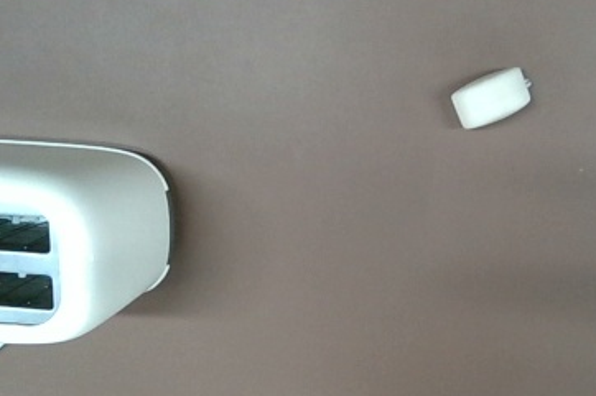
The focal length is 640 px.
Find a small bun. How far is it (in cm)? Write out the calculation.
Location: (491, 101)
Opposite edges: (455, 110), (530, 85)
Size in pixels = sqrt((530 - 455)**2 + (110 - 85)**2) = 79 px
Real size ~ 6.7 cm
Depth = focal length * real size / size in pixels = 640 * 6.7 / 79 = 54.3 cm
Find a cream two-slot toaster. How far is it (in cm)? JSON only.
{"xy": [12, 244], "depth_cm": 46.9}
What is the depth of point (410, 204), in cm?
59.0
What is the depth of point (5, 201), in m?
0.438
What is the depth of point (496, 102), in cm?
53.4
